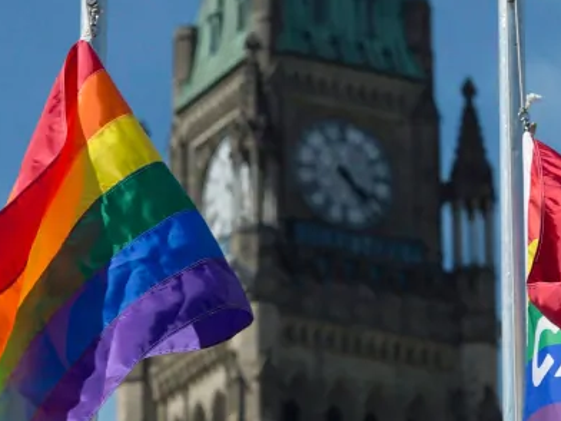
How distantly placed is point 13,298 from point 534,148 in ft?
13.9

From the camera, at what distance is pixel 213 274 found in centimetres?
2797

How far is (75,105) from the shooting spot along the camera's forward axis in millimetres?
29074

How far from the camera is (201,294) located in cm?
2788

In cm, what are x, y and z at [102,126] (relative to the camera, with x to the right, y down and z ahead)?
(-142, -67, 2893)

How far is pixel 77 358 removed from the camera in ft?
91.3

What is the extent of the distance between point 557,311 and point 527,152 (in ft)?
4.97

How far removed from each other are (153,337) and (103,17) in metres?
3.06

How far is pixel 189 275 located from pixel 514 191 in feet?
8.53

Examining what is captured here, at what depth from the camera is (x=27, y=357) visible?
91.6ft

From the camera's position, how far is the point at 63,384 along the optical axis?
27.7 meters

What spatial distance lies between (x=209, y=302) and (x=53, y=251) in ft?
4.49

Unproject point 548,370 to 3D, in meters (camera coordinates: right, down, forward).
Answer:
(2.07, 1.23, 27.93)

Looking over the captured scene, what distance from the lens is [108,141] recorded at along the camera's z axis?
28893mm

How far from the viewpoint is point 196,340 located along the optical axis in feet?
92.6

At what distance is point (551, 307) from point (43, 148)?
446 cm

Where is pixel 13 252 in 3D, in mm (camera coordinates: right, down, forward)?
(-2087, 330, 28418)

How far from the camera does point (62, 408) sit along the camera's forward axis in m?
27.7
